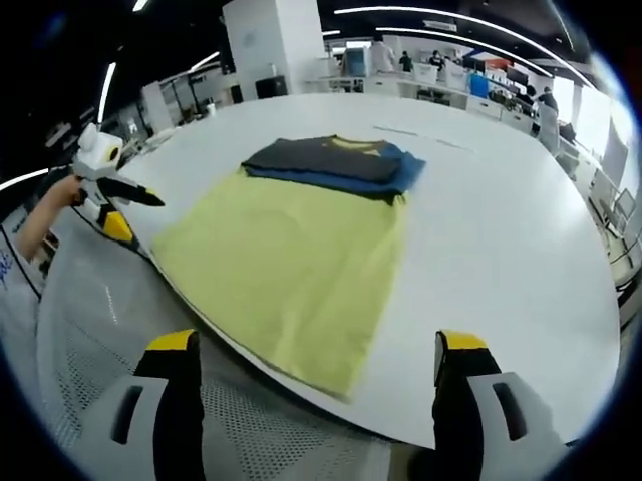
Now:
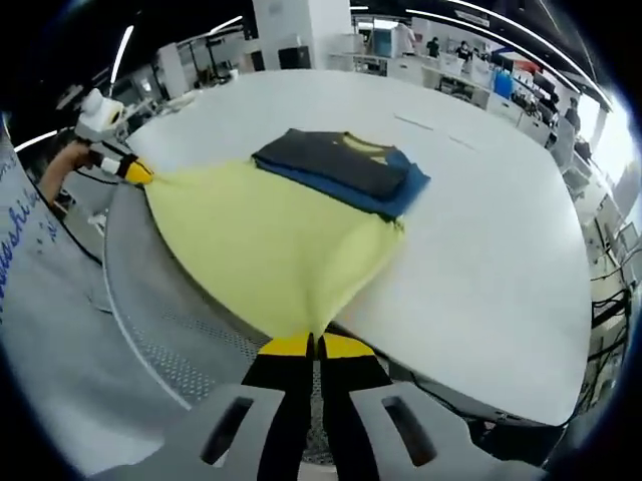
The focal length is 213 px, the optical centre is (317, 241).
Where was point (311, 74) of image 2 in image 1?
[289, 98]
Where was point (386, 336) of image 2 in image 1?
[386, 411]
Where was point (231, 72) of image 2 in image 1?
[208, 106]
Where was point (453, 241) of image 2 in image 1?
[466, 261]
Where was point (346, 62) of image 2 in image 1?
[323, 87]
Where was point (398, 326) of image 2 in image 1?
[403, 395]
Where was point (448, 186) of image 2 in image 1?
[447, 194]
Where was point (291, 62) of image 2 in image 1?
[268, 92]
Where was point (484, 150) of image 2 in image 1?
[476, 149]
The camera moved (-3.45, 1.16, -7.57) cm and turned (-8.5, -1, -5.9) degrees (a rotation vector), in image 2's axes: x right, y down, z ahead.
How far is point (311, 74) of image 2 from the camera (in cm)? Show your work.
In image 1: (289, 98)
Lens distortion: too large to triangulate
Depth ~ 95.5 cm
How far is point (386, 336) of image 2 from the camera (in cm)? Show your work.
In image 1: (386, 411)
Lens distortion: too large to triangulate
Depth ~ 21.0 cm
